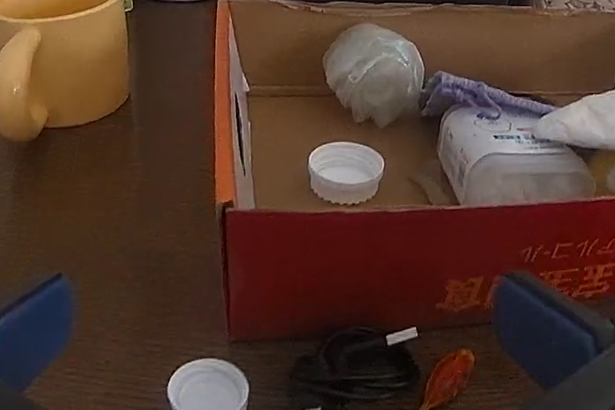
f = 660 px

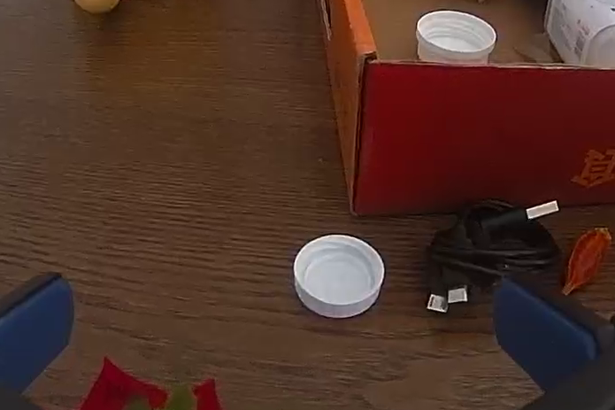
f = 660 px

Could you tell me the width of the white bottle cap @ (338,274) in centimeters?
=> ~3.0 cm
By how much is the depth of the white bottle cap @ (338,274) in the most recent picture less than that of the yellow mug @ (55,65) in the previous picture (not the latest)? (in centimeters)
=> 17.3 cm
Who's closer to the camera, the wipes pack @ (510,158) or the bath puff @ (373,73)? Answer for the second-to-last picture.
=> the wipes pack
